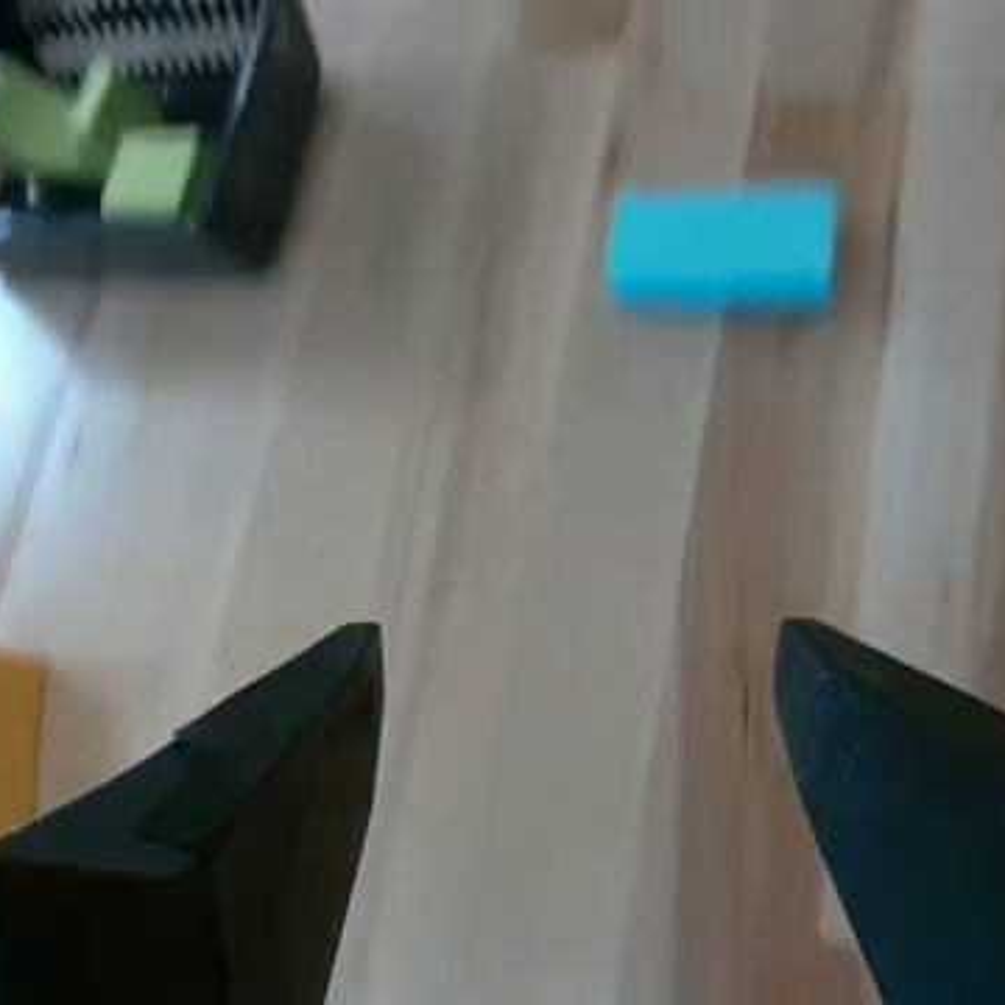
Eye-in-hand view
Prompt: Is the small teal block @ (721, 249) narrow enough for the robot's fingers, which open to 0.046m? Yes or no?
Response: Yes

Prompt: Please say which way the small teal block @ (721, 249) must be moved horizontally for it to be centred in this photo.
Response: Left

